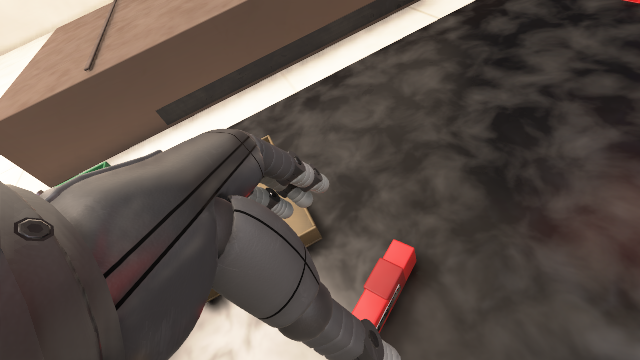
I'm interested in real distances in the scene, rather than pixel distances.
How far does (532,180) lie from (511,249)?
80mm

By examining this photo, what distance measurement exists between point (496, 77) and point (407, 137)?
0.150m

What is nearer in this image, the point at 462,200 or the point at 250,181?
the point at 250,181

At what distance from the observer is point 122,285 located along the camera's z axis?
49mm

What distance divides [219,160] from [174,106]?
1.860 feet

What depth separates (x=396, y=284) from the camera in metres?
0.242

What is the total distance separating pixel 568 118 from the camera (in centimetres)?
32.6

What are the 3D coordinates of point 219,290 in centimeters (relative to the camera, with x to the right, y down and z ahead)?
(-2.6, 2.8, 7.8)

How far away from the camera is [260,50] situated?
22.69 inches

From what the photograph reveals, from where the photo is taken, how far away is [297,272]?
82 mm

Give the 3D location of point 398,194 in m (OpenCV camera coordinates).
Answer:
(0.084, 0.016, 0.327)

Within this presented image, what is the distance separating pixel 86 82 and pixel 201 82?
17.8 cm

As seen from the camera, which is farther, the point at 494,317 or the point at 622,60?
the point at 622,60

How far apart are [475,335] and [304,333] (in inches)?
7.78

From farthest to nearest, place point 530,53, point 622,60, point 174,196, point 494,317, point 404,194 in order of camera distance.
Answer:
point 530,53
point 622,60
point 404,194
point 494,317
point 174,196

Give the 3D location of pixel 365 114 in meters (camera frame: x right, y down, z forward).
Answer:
(0.064, -0.092, 0.430)

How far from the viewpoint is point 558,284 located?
232 millimetres

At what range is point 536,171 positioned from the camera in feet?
0.975

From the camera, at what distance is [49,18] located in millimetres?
1752

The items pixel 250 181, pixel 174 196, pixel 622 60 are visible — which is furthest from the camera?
pixel 622 60

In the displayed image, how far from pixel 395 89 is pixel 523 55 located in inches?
6.77

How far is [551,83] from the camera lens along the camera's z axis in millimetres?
365

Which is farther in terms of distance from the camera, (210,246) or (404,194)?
(404,194)
